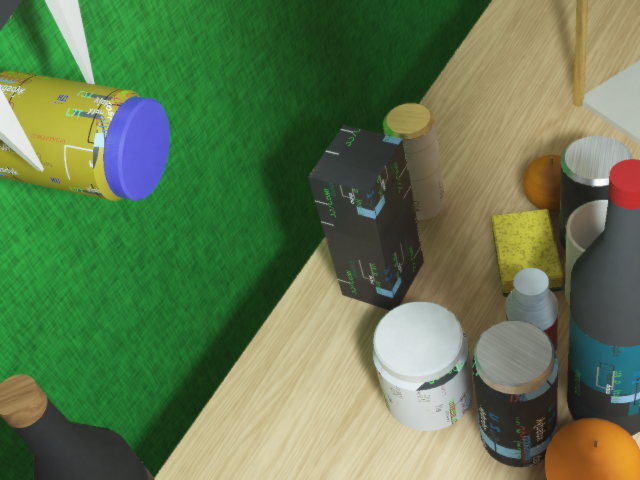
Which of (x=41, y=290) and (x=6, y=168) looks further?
(x=41, y=290)

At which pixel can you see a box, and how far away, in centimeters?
(368, 216), 82.7 centimeters

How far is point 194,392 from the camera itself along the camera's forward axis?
1327 millimetres

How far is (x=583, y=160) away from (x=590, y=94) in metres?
0.247

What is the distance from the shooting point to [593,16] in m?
1.177

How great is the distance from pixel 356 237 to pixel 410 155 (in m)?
0.121

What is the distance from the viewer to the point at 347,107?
57.84 inches

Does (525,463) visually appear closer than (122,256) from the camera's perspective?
Yes

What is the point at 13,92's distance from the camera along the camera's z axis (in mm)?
657

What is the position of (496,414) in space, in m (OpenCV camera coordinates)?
(0.144, 0.142, 0.739)

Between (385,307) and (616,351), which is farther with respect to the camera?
(385,307)

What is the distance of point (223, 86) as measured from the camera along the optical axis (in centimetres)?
116.9

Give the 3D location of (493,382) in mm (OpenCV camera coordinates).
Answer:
(136, 111, 707)

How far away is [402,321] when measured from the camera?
80.8 cm

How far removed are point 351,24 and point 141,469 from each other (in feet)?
2.938

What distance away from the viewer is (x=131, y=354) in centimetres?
117.0

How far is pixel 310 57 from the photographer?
1.328 meters

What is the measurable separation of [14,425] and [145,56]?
55.1 cm
